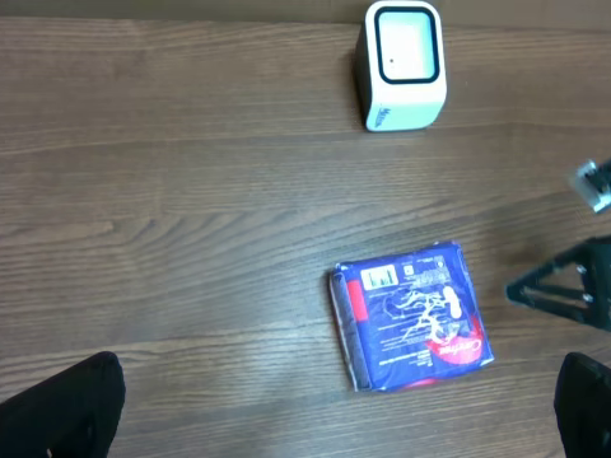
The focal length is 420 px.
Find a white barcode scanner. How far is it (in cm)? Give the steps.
Location: (400, 71)
Opposite edges: (355, 68), (444, 62)
Size in pixels = sqrt((444 - 355)^2 + (68 - 62)^2) = 89 px
Physical size: about 10.2 cm
Distance from the camera = focal length * physical size / size in pixels = 420 * 10.2 / 89 = 48.1 cm
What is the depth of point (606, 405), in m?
0.074
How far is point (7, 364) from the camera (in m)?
0.363
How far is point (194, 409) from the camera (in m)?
0.379
